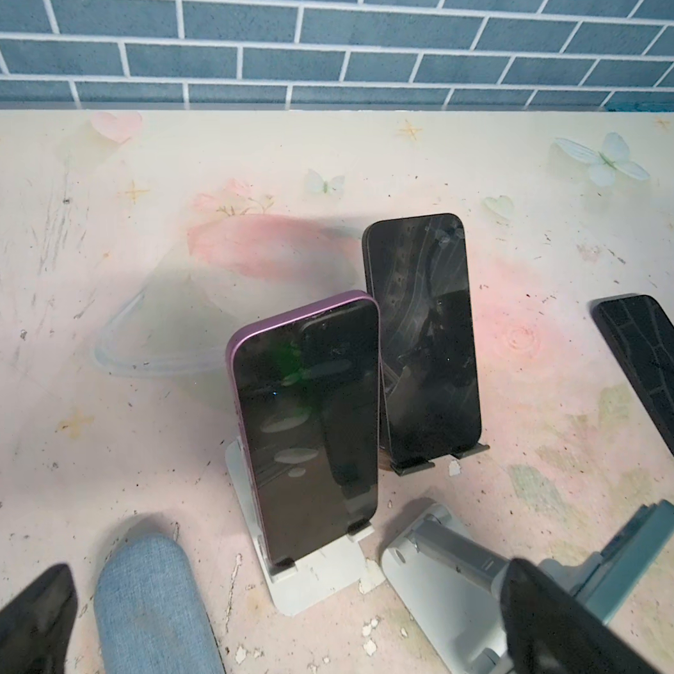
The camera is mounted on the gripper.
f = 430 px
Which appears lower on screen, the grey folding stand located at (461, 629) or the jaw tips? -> The grey folding stand located at (461, 629).
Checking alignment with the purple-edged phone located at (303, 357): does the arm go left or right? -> Right.
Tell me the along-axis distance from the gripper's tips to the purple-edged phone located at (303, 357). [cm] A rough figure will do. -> 10 centimetres.
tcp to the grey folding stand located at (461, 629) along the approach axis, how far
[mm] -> 110 millimetres.
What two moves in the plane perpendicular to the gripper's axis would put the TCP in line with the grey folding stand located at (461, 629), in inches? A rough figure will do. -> Right: 5 inches and down: 8 inches.
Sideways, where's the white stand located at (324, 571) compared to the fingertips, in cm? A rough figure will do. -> Right: 3 centimetres.
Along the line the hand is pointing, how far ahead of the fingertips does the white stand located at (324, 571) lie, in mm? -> 128 millimetres.
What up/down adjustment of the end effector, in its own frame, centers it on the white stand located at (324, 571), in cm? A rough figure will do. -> Down: 17 centimetres.
